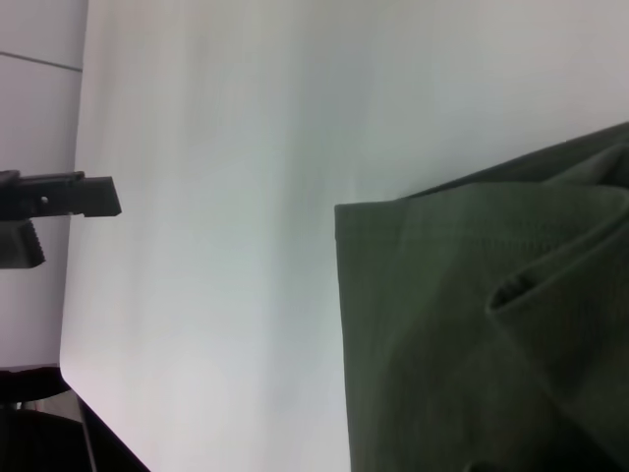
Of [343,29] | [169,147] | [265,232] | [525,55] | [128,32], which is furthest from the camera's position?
[128,32]

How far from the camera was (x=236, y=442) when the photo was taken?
0.458m

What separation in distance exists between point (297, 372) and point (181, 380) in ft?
0.580

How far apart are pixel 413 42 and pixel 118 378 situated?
49.1 centimetres

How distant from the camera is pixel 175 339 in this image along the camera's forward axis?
0.550 metres

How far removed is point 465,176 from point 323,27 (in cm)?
16.4

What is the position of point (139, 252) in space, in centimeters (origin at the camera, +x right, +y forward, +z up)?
(-19.0, 62.7, -1.4)

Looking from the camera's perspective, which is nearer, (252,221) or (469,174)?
(469,174)

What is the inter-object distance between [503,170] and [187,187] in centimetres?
33.8

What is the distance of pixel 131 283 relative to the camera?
2.101 ft

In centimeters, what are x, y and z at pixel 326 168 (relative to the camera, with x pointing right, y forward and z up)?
(0.4, 38.4, 4.5)

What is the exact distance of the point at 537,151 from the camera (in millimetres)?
269

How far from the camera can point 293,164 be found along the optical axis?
0.413 meters

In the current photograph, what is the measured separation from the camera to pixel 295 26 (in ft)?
1.391

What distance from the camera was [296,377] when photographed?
1.322 ft

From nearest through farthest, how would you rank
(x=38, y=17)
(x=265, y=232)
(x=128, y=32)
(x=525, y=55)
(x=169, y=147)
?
1. (x=525, y=55)
2. (x=265, y=232)
3. (x=169, y=147)
4. (x=128, y=32)
5. (x=38, y=17)

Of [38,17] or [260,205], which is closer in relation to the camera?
[260,205]

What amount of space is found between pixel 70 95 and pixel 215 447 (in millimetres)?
549

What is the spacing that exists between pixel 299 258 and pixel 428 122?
135 millimetres

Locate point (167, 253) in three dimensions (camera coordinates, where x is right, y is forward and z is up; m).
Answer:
(-0.147, 0.572, -0.014)

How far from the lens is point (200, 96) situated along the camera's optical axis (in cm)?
53.1

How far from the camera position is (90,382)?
2.356 feet
